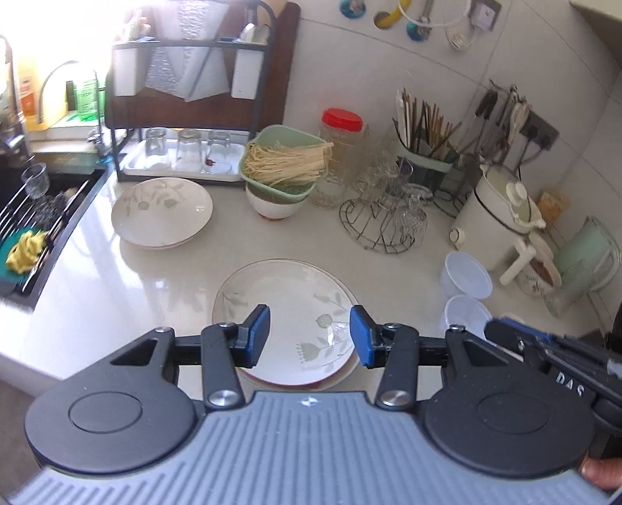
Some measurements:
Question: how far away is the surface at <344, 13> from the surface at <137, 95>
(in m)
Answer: My estimate is 0.465 m.

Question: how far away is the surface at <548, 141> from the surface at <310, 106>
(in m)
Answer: My estimate is 0.819 m.

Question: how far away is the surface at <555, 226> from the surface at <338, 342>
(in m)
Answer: My estimate is 1.114 m.

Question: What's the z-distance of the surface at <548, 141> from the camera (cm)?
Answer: 69.5 cm from the camera.

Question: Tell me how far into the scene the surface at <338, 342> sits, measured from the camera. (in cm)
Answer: Looks like 38.2 cm.

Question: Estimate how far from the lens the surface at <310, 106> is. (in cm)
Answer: 62.4 cm.

